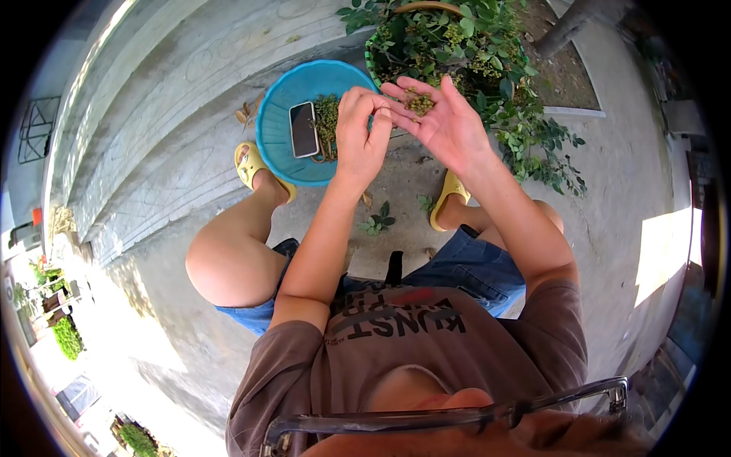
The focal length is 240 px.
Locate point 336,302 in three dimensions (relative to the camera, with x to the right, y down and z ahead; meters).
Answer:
(-0.042, 0.115, 0.409)

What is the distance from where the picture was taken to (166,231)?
984 mm

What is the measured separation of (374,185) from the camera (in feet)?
2.722

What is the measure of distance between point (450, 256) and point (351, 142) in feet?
1.085

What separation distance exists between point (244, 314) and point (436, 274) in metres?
0.376

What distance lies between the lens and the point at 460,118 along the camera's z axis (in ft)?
0.742

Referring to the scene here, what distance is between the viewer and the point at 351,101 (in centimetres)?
23.8

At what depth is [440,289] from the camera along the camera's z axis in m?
0.368

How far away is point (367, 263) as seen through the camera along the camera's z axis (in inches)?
35.13

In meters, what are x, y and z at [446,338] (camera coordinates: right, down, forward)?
(0.104, 0.122, 0.254)

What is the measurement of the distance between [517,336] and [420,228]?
0.643m

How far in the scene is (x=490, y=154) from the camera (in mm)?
232

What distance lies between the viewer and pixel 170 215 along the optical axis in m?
0.778

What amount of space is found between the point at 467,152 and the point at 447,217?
1.647 ft

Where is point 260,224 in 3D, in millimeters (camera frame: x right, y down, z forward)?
(-202, -27, 444)

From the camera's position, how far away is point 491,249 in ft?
1.246

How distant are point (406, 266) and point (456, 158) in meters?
0.655

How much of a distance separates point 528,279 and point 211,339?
155.8 cm
